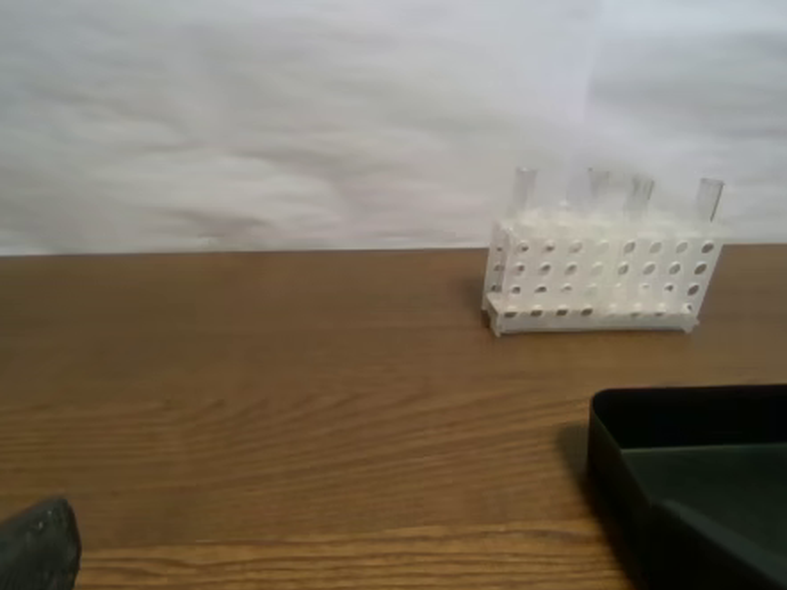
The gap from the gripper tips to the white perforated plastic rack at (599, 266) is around 426 mm.
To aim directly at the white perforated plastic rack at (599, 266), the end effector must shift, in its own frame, down.
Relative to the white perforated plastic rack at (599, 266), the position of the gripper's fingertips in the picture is lower.
